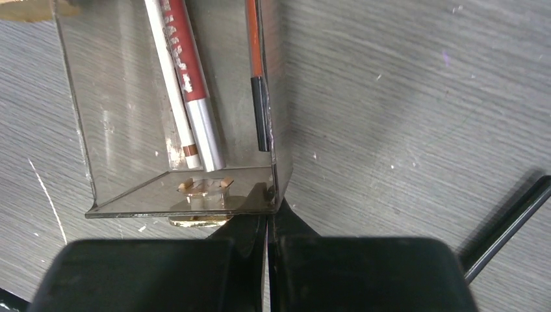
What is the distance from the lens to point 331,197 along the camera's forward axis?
17.2cm

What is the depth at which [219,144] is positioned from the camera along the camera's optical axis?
6.69 inches

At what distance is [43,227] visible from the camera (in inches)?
8.46

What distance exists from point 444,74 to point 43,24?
0.797 ft

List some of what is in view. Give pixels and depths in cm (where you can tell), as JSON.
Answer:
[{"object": "pulled-out clear drawer", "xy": [110, 129]}, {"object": "thin red-and-black pencil", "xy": [255, 65]}, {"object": "white pencil", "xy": [171, 83], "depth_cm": 16.0}, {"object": "gold knob", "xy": [205, 187], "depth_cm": 14.5}, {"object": "red-and-silver tube", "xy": [188, 84], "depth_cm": 15.6}]

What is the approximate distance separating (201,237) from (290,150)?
0.291ft

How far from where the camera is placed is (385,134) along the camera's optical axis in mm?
158

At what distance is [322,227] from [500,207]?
100mm

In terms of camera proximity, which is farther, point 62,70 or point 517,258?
point 62,70

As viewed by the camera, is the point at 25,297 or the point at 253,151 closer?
the point at 253,151

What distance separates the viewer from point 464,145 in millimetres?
153

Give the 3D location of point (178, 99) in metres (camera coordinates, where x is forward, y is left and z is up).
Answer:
(0.162, 0.054, 0.035)

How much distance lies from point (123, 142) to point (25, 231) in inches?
4.95

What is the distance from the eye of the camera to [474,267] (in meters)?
0.157

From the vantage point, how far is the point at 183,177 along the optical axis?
0.549 ft

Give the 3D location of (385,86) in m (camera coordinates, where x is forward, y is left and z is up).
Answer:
(0.153, -0.062, 0.040)

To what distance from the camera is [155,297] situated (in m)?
0.030

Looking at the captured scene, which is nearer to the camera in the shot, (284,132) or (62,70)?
(284,132)
